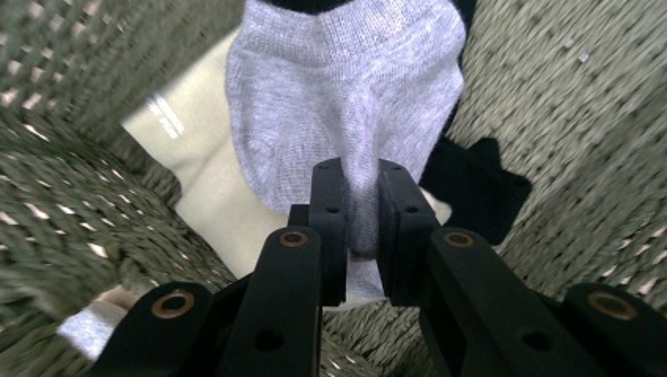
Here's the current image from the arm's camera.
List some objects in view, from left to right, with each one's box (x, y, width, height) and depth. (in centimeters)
- woven basket: [0, 0, 667, 375]; 16.4 cm
- white cloth: [57, 302, 69, 59]; 8.8 cm
- cream cloth: [123, 31, 259, 277]; 14.9 cm
- black cloth: [420, 138, 112, 107]; 14.3 cm

